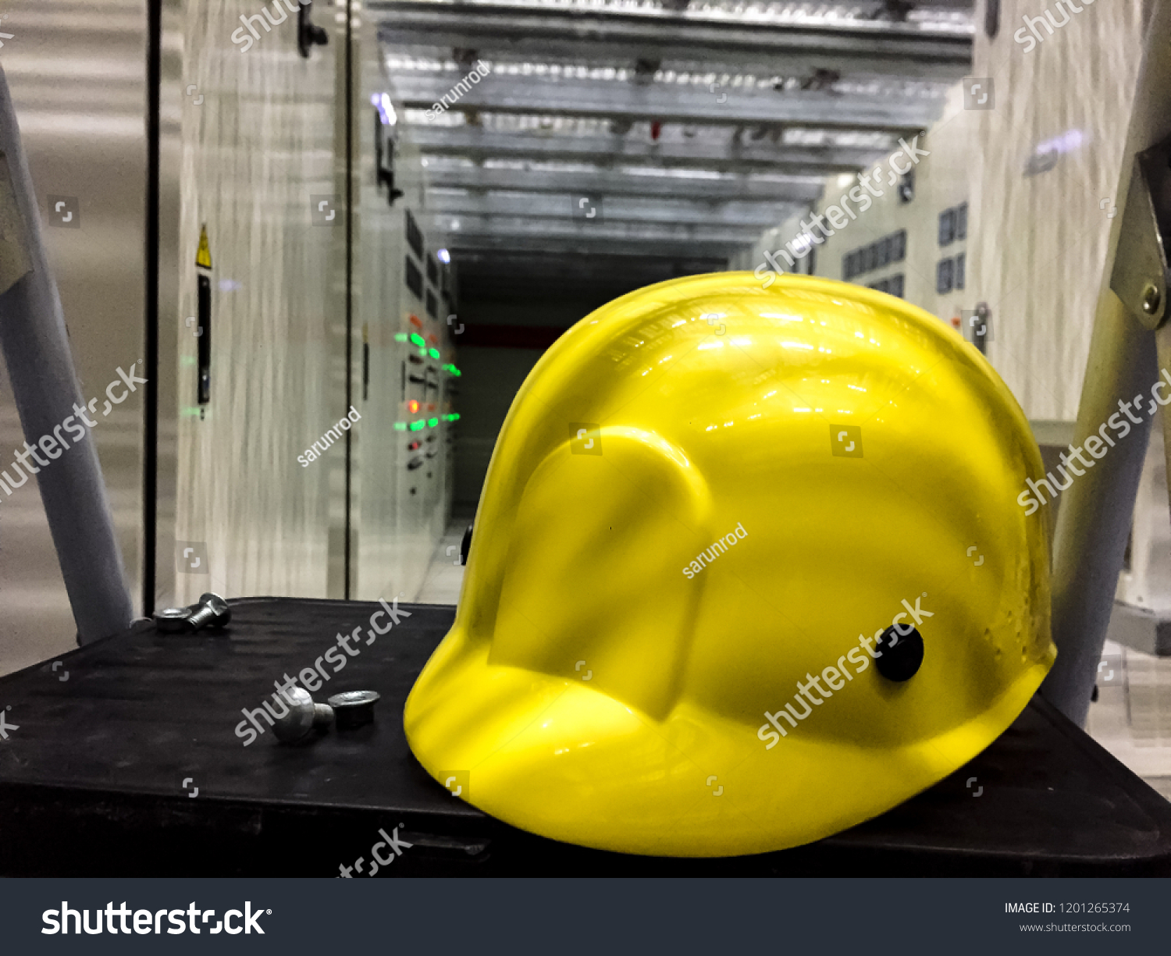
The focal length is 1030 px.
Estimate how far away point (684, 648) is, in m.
0.36
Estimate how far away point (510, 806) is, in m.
0.34
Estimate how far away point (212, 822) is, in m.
0.33
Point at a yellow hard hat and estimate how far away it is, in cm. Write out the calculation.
Position in the image: (742, 572)
Edge pixels: (437, 778), (1004, 385)
Size in the image = √((1004 - 437)² + (778 - 385)²) = 690 px
Actual size ≈ 25.0 cm
Depth = focal length × actual size / size in the image = 1030 × 25.0 / 690 = 37.3 cm
